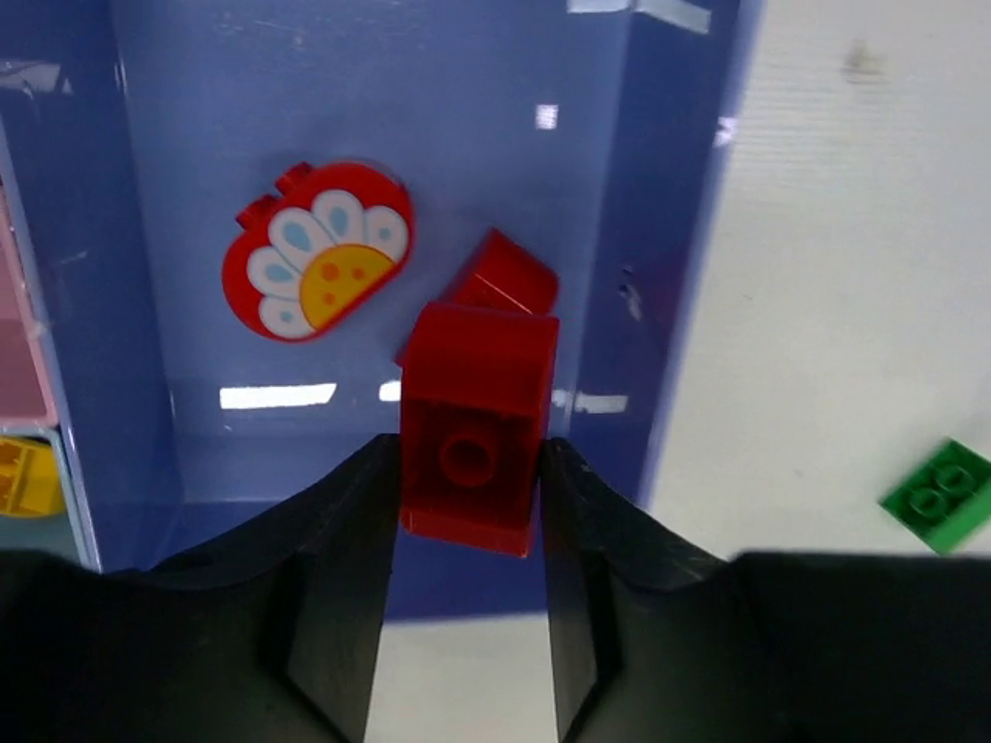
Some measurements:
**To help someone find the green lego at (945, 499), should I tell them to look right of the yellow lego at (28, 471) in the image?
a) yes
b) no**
a

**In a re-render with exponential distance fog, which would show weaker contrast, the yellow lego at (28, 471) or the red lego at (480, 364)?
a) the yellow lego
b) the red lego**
a

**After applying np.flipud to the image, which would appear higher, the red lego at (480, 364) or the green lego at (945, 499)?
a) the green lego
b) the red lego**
a

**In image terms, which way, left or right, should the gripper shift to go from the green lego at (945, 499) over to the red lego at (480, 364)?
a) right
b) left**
b

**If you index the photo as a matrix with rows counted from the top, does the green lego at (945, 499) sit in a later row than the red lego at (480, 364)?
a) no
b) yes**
b

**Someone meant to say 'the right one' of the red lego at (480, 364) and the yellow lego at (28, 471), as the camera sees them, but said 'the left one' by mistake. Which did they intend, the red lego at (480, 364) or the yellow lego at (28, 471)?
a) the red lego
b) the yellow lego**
a

